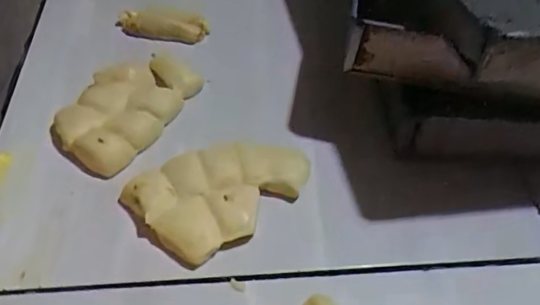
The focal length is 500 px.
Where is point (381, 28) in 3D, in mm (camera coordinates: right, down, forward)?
(97, -108, 432)

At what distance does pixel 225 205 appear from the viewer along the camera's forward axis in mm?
410

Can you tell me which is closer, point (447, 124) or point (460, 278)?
point (460, 278)

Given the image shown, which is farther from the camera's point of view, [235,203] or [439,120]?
[439,120]

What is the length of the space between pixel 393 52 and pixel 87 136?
0.952ft

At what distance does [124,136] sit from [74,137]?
0.05 m

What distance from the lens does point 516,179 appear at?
21.21 inches

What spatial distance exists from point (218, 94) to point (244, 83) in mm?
97

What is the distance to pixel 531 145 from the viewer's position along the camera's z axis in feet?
1.65

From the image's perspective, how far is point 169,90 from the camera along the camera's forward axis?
50.4 cm

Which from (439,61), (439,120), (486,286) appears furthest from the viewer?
(439,120)

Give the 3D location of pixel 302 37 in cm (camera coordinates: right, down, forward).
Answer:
(5.0, -17.6, 76.2)

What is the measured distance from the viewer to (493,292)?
399mm

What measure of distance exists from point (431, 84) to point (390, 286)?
0.621ft

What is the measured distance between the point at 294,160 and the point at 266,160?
2.5cm

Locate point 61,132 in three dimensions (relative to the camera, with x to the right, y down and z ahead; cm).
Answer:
(-19.3, -1.9, 46.2)

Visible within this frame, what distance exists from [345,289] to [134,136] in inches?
8.92

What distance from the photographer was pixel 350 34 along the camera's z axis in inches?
16.85

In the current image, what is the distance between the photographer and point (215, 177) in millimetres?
432

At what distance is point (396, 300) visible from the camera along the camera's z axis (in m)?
0.40

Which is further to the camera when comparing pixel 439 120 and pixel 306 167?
pixel 439 120

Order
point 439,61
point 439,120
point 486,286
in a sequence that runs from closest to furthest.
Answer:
point 486,286, point 439,61, point 439,120

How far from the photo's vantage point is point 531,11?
467 millimetres
